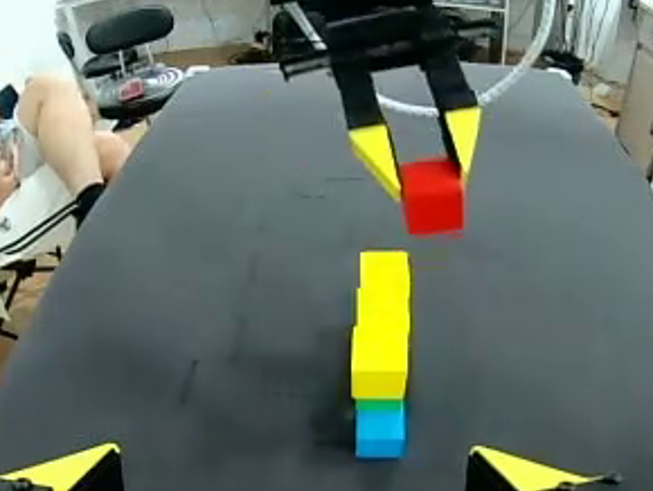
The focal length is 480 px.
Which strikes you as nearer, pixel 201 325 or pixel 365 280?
pixel 365 280

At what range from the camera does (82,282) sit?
1.398 feet

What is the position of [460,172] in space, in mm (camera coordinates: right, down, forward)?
(71, -39, 243)

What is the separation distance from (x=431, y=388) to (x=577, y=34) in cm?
275.2

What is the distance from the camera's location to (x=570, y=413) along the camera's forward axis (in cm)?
30.3

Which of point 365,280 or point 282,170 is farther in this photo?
point 282,170

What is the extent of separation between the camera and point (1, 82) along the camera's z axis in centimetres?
187.0

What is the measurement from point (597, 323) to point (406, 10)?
296 mm

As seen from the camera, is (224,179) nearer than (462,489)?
No

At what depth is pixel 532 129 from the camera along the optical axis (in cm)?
60.0

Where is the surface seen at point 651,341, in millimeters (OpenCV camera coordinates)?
(289, 77, 341)

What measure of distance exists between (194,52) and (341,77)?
315.5 centimetres

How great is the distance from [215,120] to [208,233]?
0.844 feet

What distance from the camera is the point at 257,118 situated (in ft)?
2.133

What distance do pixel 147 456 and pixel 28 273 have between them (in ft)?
3.283

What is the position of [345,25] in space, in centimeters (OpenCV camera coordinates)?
(1.3, -13.3, 26.5)

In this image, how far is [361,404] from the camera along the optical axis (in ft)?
0.933

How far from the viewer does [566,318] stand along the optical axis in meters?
0.367

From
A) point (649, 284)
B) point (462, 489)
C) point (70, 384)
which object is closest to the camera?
point (462, 489)

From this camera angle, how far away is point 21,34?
196.4 centimetres

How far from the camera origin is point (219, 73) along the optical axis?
803mm

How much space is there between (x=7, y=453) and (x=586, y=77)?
3.151m

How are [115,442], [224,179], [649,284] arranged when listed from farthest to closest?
[224,179], [649,284], [115,442]
